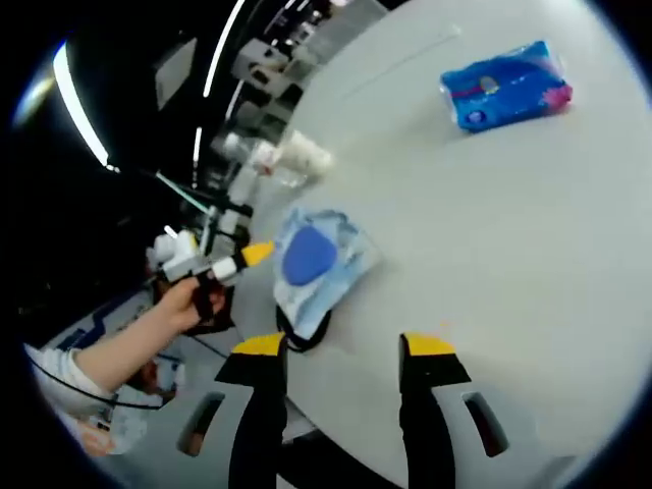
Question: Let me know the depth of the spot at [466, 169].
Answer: 6.0 in.

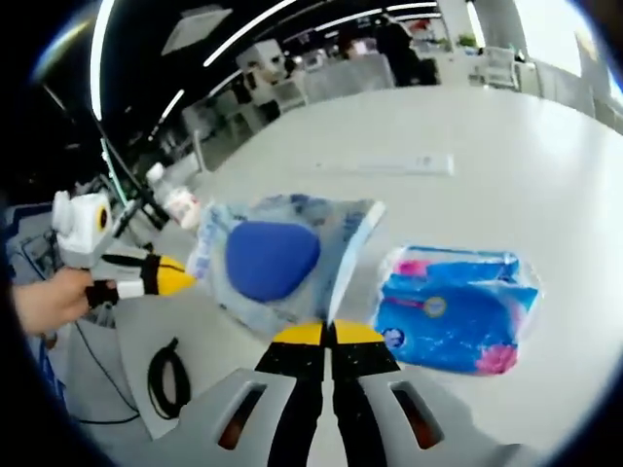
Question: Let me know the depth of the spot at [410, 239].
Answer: 7.9 in.

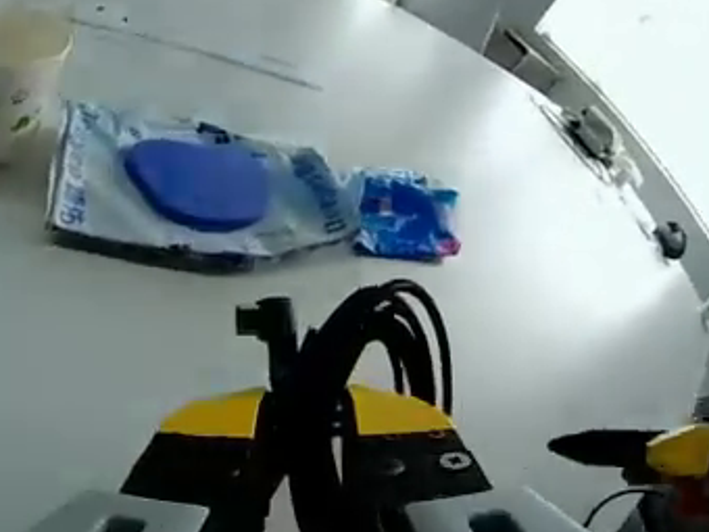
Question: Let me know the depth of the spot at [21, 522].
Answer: 4.9 in.

